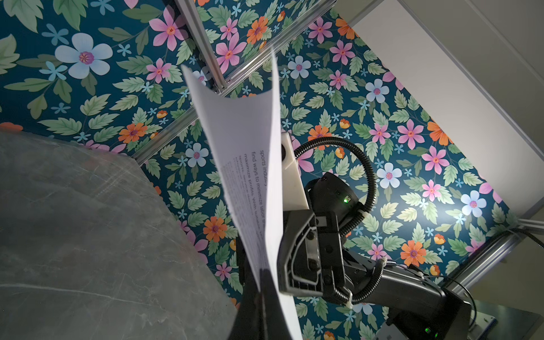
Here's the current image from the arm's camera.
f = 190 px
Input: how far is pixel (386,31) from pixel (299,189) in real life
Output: about 1.056 m
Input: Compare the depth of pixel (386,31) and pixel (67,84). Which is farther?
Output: pixel (386,31)
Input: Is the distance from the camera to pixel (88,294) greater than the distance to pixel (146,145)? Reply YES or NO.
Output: NO
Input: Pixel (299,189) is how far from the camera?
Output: about 0.178 m
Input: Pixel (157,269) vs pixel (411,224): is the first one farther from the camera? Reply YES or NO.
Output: NO
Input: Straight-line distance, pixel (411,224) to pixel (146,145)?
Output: about 1.001 m
